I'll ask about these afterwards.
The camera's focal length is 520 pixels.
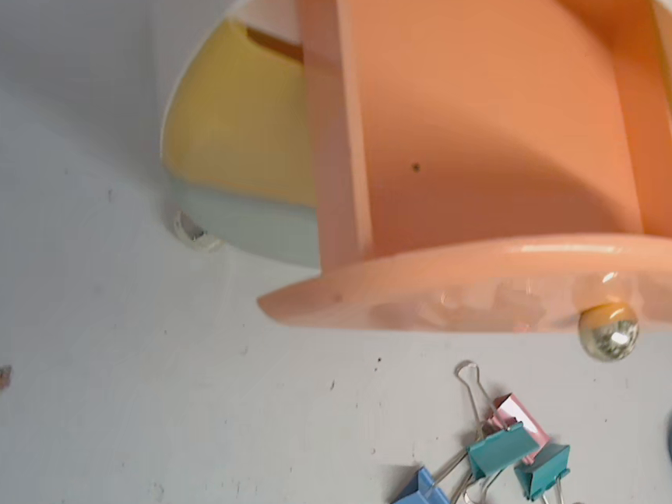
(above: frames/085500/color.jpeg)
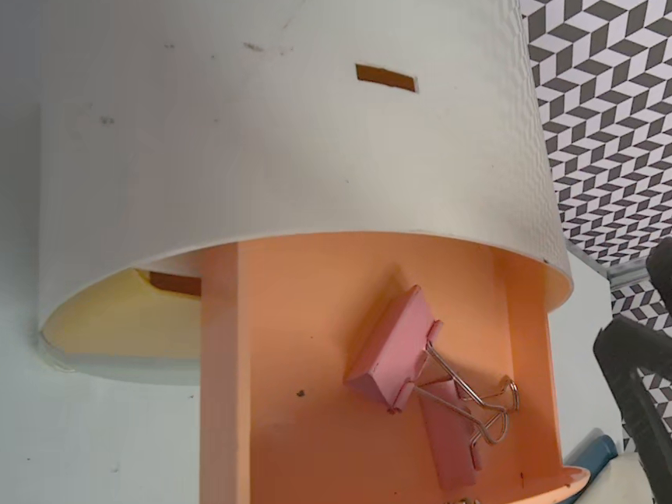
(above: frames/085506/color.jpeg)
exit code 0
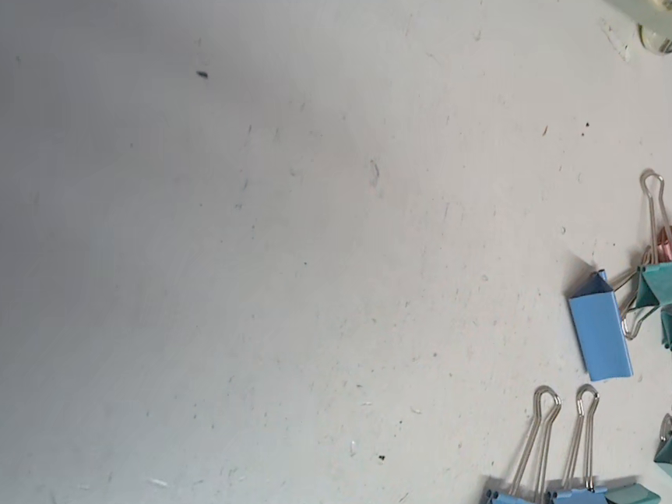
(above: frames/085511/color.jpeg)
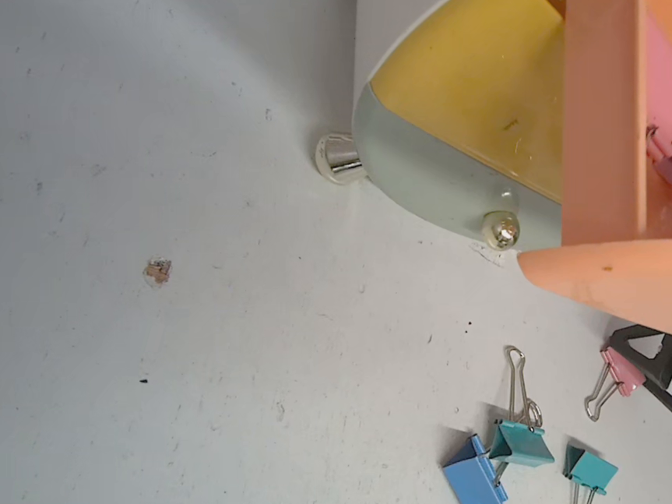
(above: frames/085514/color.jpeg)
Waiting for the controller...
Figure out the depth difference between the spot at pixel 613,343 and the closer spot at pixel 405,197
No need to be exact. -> 0.11 meters
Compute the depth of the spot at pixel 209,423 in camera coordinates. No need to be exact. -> 0.26 meters
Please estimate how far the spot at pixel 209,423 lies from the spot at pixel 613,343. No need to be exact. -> 0.33 meters
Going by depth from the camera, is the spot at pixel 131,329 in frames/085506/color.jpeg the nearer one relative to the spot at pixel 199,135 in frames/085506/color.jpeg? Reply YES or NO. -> NO
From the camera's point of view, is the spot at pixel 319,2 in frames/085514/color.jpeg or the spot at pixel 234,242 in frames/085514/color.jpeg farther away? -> the spot at pixel 319,2 in frames/085514/color.jpeg
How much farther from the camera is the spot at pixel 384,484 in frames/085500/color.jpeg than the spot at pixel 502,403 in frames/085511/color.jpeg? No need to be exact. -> 0.10 meters
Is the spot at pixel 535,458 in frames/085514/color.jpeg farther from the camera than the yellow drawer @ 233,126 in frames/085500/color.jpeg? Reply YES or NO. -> YES
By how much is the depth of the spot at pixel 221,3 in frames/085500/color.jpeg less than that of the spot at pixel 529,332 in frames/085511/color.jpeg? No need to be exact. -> 0.06 meters
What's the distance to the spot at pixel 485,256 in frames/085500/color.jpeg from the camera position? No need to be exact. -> 0.13 meters
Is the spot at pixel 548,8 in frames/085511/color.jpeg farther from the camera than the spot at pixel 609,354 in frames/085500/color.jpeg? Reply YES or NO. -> YES
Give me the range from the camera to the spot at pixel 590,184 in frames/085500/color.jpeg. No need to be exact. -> 0.24 meters
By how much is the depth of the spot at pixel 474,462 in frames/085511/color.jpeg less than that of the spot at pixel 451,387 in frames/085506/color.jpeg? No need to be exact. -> 0.04 meters
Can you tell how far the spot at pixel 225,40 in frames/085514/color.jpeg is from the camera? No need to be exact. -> 0.31 meters
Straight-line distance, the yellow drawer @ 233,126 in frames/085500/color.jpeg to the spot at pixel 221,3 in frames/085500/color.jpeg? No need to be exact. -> 0.05 meters
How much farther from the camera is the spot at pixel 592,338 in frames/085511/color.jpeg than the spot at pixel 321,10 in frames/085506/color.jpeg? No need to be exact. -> 0.04 meters
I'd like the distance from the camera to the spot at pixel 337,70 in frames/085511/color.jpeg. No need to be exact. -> 0.20 meters
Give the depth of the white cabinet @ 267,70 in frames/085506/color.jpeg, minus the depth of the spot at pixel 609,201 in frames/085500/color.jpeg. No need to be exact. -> -0.04 meters
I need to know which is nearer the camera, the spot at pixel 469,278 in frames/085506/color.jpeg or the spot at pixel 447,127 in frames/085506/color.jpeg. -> the spot at pixel 447,127 in frames/085506/color.jpeg
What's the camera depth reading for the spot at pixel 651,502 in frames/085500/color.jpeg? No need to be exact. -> 0.44 meters
